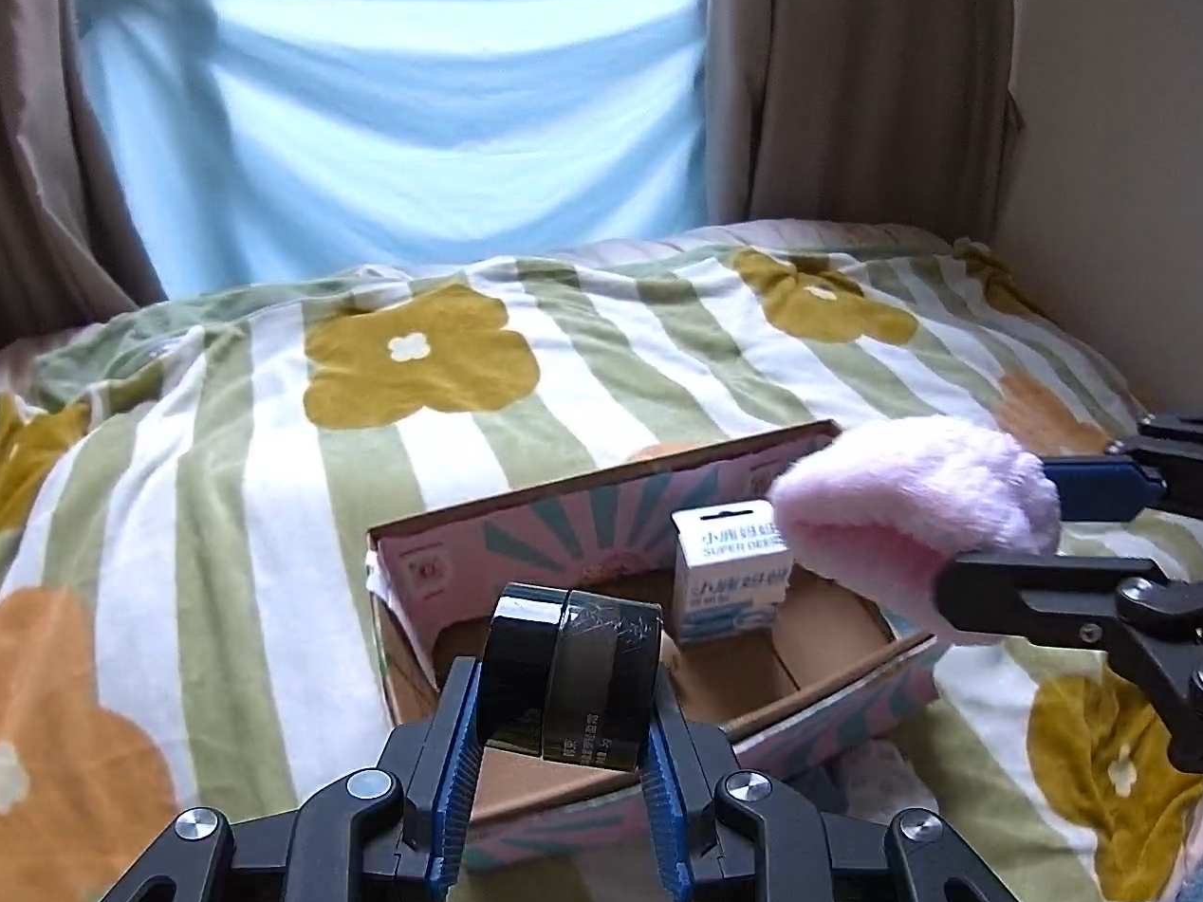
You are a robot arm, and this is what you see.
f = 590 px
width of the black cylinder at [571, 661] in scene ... 1.2 inches
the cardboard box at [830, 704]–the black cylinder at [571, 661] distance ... 8.0 inches
